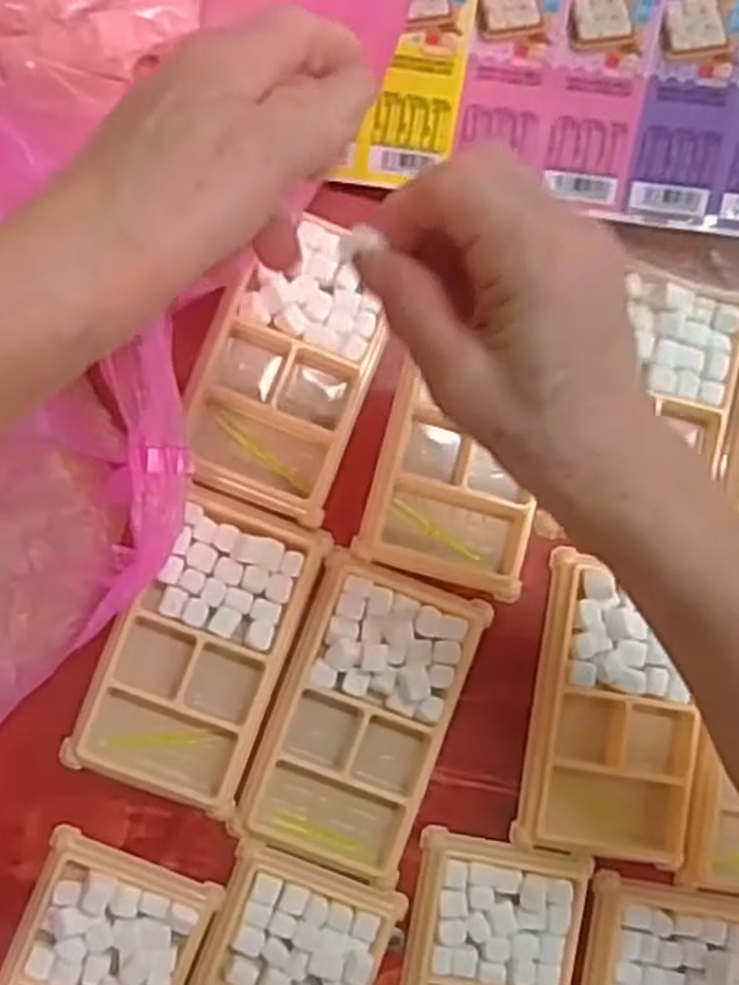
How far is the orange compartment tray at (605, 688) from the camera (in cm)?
42.0
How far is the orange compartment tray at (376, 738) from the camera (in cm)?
41.2
